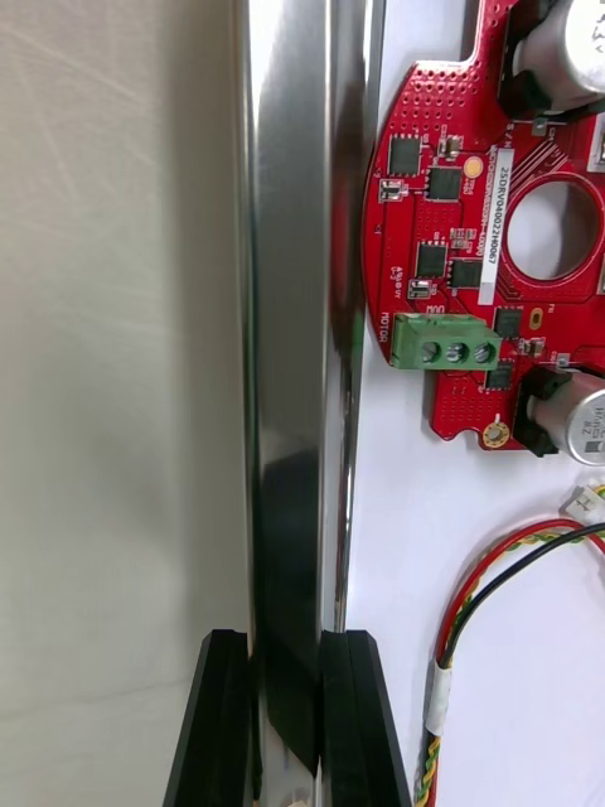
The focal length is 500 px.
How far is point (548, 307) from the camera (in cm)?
11.1
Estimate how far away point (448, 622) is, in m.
0.144
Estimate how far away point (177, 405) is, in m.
0.103
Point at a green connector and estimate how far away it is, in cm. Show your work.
Location: (446, 342)
Endpoints: (445, 314), (445, 370)
Span in pixels = 370 - 314 = 56 px
Real span ≈ 1.2 cm
Depth = focal length × real span / span in pixels = 500 × 1.2 / 56 = 10.7 cm
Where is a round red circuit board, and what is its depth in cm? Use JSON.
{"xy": [466, 240], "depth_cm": 10.3}
